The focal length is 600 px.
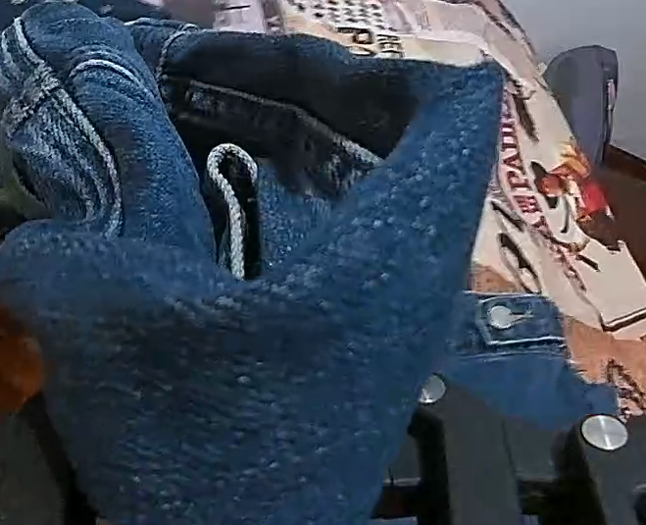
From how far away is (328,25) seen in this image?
0.607m

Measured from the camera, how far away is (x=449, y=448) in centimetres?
7.4

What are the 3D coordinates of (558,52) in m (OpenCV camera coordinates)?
(0.727, -0.594, 1.646)

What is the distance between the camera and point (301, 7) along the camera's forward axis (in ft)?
1.990

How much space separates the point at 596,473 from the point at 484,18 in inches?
28.64

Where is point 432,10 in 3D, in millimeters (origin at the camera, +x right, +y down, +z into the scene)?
(136, -293, 664)

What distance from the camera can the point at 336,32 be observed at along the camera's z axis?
606 mm

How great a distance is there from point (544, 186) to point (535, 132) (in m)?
0.073

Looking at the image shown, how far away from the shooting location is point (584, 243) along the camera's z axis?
628mm

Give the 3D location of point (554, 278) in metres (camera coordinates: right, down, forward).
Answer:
(0.203, 0.021, 0.507)

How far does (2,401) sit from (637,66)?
1955 mm

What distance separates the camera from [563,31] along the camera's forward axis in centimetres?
159.1

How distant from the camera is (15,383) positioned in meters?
0.299

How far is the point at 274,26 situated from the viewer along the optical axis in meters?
0.580

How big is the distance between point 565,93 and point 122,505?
5.517 ft

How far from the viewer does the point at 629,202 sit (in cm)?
190.9
